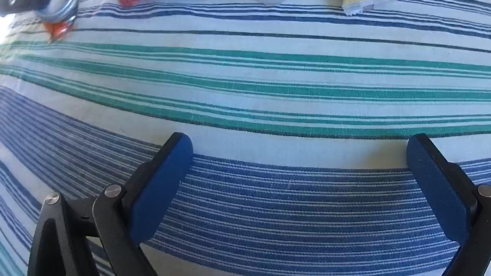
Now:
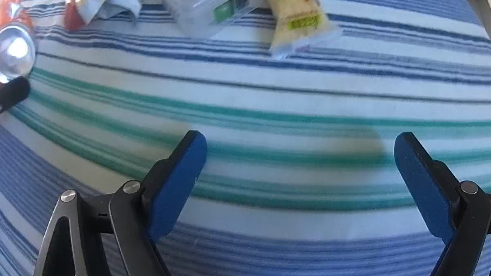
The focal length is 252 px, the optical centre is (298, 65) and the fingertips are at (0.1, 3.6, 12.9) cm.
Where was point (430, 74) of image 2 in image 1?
[470, 31]
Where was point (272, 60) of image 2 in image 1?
[342, 18]
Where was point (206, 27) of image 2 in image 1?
out of view
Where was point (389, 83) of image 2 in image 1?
[441, 35]
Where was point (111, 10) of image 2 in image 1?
out of view
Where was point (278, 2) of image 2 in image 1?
out of view
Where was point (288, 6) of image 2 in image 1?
out of view
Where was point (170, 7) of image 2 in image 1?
out of view
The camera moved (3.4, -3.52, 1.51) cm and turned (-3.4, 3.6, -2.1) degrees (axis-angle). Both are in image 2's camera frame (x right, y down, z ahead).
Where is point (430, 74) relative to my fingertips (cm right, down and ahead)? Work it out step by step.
In image 1: (470, 31)
Lens distortion: too large to triangulate
Depth by eye ≈ 14.3 cm
Right of the camera ≈ 8.2 cm
Down from the camera ≈ 0.6 cm
Offset = (right, down, depth) - fingertips = (8.2, 0.6, 14.3) - (0.1, 3.6, 12.9) = (8.1, -3.0, 1.4) cm
Would closing now pinch that exact spot? no
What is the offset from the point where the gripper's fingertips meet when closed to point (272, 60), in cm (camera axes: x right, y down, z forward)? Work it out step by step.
In image 1: (342, 18)
Lens distortion: small
Corrected for the turn = (342, 18) rotated by (3.4, -3.6, 2.1) degrees = (328, 4)
Disparity in x = 328 - 272 = 56 px
Pixels from centre = 328 - 298 = 30 px
Depth = (focal length · move right - pixels from centre · move ahead) / disparity = (252 · 3.4 - 30 · 1.51) / 56 = (856.8 - 45.3) / 56 = 811.5 / 56 = 14.5 cm
Right of the camera = (x - centre x) · depth / focal length = (272 - 298) · 14.5 / 252 = -1.5 cm
Down from the camera = (y - centre y) · depth / focal length = (60 - 65) · 14.5 / 252 = -0.3 cm
Offset = (right, down, depth) - fingertips = (-1.5, -0.3, 14.5) - (0.1, 3.6, 12.9) = (-1.6, -3.9, 1.6) cm
Would closing now pinch that exact spot? no
